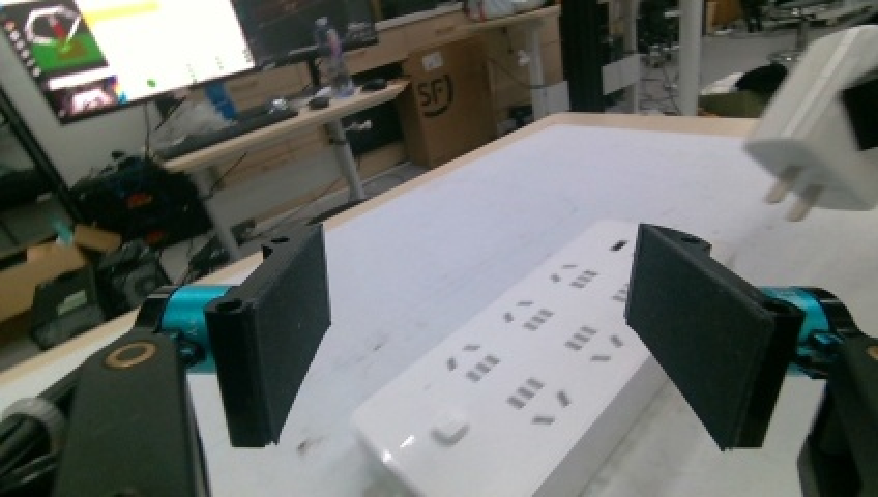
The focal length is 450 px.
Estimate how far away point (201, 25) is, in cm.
144.5
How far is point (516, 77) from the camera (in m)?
2.876
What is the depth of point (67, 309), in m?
1.243
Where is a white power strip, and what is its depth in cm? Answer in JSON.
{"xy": [504, 419], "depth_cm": 18.3}
